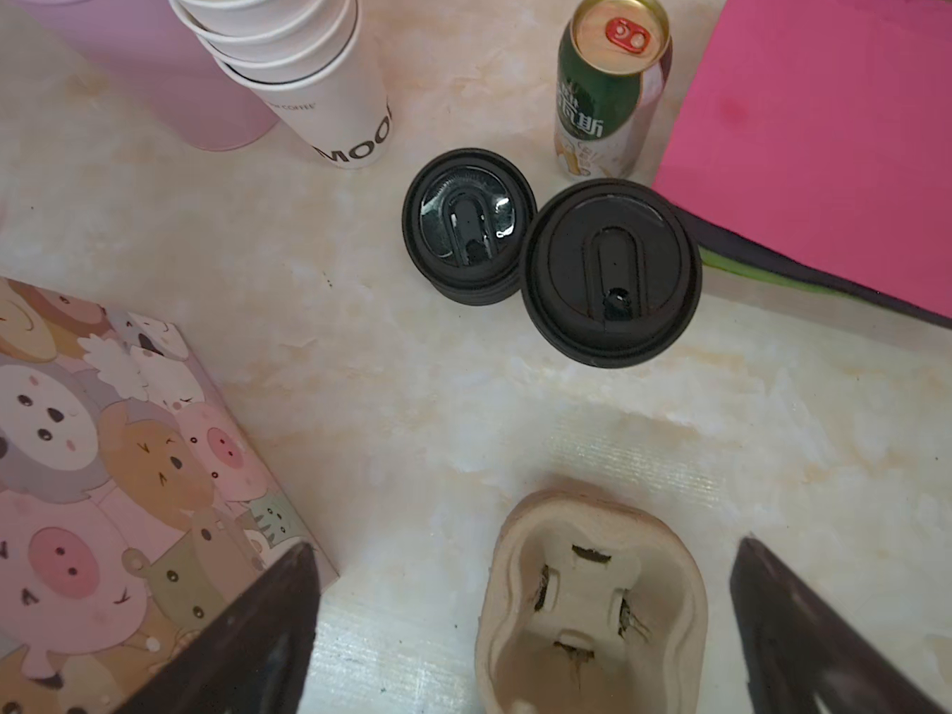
To approach the takeout coffee from its side facing away from the gripper, should you come in from the left or right, in the camera's view?
[1] left [2] right
[2]

Sweeping sideways from the photo's centre, which direction gets you to the napkins near <864, 113> before you hit the edge, left or right?
[1] right [2] left
[1]

Pushing the napkins near <864, 113> from its left side in the image, would it travel toward the middle or the edge of the photo?
[1] the edge [2] the middle
[1]

If the takeout coffee were removed, would the number of items to the right of the gripper, from the camera's view, go down?
[1] no [2] yes
[2]

